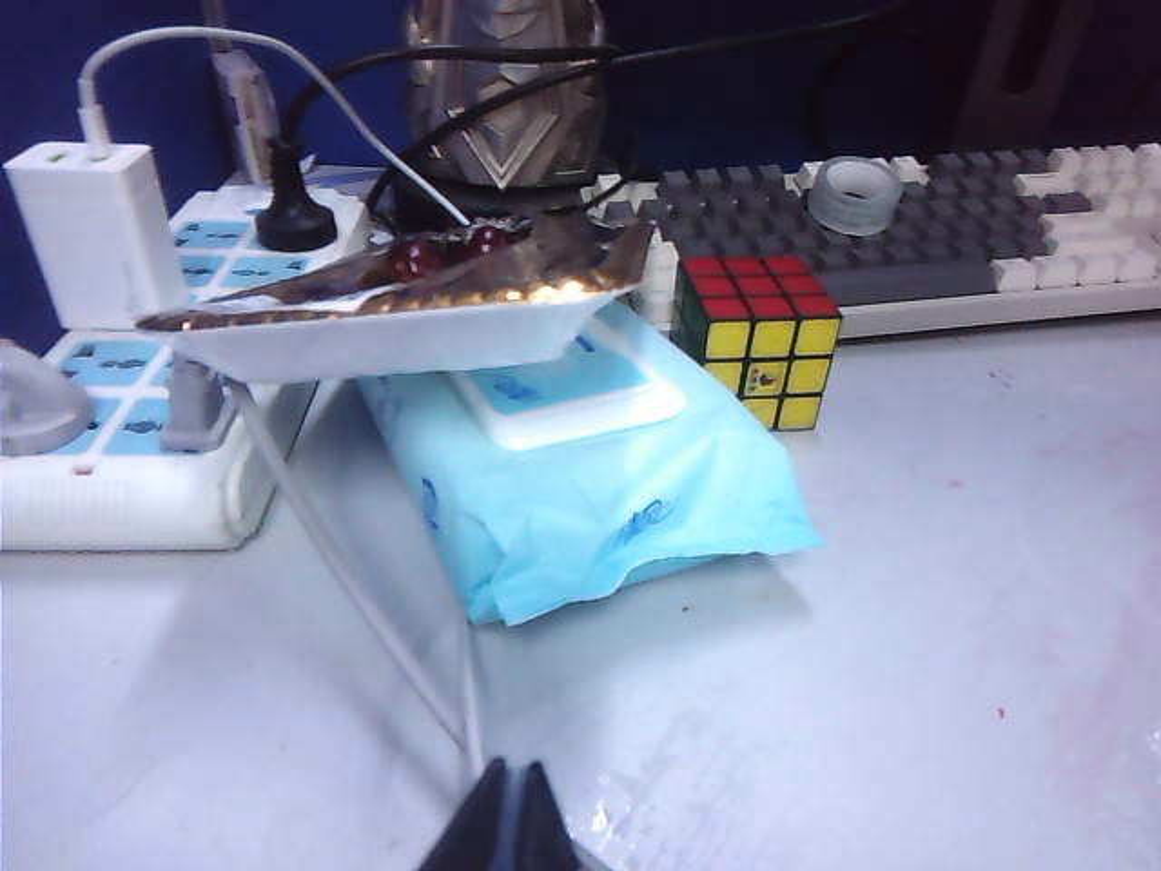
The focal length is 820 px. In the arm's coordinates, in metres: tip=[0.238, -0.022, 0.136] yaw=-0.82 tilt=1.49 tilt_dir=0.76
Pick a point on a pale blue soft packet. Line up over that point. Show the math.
Pale blue soft packet: pixel (550, 527)
Spot straight below the gripper: below the picture
Error right in the picture ≈ -0.006 m
Error up in the picture ≈ 0.126 m
Picture right, in the arm's axes = (cos(yaw), sin(yaw)) = (cos(-0.82), sin(-0.82)) = (0.682, -0.731)
Picture up, in the arm's axes = (-sin(yaw), cos(yaw)) = (0.731, 0.682)
Move = error right × picture right + error up × picture up = -0.006 × (0.682, -0.731) + 0.126 × (0.731, 0.682) = (0.088, 0.090) m
Target = tip + move = (0.238, -0.022) + (0.088, 0.090) = (0.326, 0.068) m
Length of the move = √(0.088² + 0.090²) = 0.126 m
Lined up before moving (within 0.02 m)? 0.126 ≥ 0.02, so no
